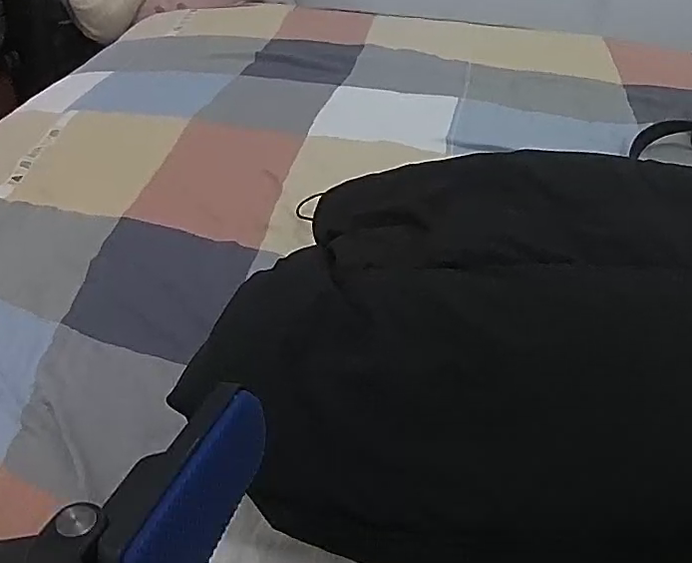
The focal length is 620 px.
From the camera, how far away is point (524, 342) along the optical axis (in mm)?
293

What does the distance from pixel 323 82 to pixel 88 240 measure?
45.7 centimetres

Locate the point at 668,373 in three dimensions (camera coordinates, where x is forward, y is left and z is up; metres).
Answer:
(0.271, -0.157, -0.050)

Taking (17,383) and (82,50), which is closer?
(17,383)

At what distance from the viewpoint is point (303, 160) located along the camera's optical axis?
73.2 cm

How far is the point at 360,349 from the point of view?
31.1cm

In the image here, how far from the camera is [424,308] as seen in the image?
0.322m

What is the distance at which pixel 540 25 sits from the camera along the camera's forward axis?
1861 mm

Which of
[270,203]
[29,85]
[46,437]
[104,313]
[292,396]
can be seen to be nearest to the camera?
[292,396]

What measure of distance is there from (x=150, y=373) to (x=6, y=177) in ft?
1.538

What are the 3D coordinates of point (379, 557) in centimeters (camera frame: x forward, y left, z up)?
(29.3, -1.0, -14.1)

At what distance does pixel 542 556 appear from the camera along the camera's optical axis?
0.270 meters

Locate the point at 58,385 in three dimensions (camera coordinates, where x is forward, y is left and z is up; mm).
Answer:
(484, 253, -93)

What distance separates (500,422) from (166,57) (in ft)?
3.251

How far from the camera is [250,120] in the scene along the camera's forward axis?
822 millimetres

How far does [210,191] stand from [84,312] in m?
0.216

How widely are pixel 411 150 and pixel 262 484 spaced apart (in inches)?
20.78

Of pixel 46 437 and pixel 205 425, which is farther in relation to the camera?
pixel 46 437

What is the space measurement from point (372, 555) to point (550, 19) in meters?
1.959

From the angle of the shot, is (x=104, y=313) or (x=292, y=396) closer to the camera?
(x=292, y=396)

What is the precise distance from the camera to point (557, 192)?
41.1cm

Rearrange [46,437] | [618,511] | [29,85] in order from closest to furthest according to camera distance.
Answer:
[618,511], [46,437], [29,85]

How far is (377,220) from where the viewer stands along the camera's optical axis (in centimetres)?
46.4
